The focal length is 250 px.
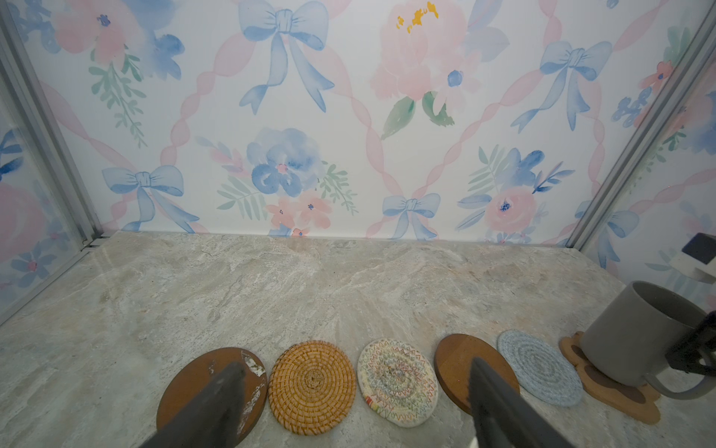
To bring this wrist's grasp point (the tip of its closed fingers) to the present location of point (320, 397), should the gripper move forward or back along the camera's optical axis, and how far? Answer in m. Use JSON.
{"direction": "forward", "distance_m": 0.203}

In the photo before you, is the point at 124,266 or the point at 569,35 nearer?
the point at 124,266

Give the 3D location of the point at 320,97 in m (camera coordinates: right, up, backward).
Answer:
(-0.060, 0.234, -0.473)

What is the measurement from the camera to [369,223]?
61.4 cm

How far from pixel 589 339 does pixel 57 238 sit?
924mm

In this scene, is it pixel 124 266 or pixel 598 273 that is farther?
pixel 598 273

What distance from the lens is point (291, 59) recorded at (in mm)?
440

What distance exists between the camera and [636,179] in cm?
60.0

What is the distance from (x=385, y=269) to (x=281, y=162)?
0.297 meters

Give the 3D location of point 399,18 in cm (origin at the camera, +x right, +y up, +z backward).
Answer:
(8.1, 34.1, -43.2)

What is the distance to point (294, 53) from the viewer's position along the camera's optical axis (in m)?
0.436

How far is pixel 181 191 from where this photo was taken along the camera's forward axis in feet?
1.706

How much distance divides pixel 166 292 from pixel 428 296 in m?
0.443

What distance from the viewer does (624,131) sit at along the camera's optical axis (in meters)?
0.581

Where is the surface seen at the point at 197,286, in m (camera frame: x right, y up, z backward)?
(-0.259, -0.088, -0.418)

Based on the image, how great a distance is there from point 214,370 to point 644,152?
3.097ft

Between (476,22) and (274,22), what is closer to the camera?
(274,22)

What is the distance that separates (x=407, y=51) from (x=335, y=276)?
410 mm

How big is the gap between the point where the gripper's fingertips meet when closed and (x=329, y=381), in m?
0.254

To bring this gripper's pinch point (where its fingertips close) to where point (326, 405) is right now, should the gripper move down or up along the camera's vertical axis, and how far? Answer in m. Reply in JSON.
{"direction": "down", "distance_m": 0.139}

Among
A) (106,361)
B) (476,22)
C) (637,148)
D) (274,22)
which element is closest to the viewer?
(106,361)

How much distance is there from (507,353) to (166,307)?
1.696 ft

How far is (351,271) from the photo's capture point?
0.494 m

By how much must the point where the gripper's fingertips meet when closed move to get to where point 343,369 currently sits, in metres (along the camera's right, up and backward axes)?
(-0.010, -0.119, -0.233)

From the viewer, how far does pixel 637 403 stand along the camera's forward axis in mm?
337

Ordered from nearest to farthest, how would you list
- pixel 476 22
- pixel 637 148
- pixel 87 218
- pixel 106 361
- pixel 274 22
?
1. pixel 106 361
2. pixel 274 22
3. pixel 476 22
4. pixel 87 218
5. pixel 637 148

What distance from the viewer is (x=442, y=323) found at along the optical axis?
1.364 ft
